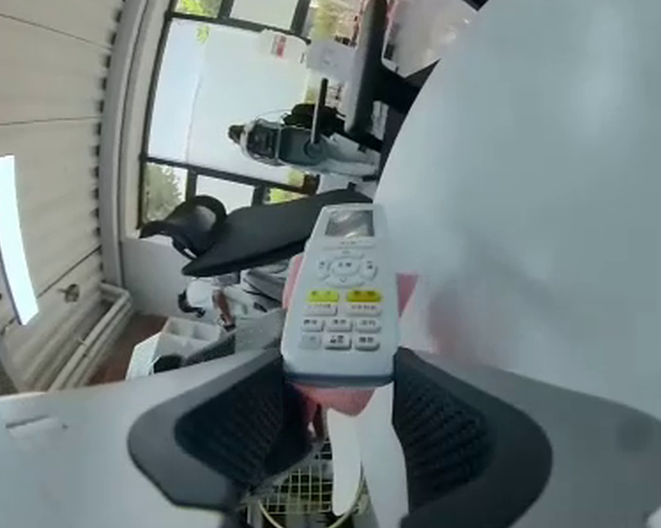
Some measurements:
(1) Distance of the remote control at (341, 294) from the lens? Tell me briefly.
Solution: From the viewpoint of this photo, the remote control at (341, 294) is 11.3cm away.
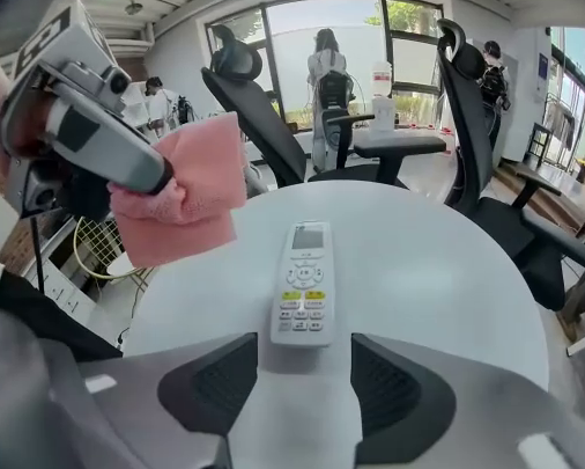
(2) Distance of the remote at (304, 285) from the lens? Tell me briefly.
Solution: From the viewpoint of this photo, the remote at (304, 285) is 15.0cm away.
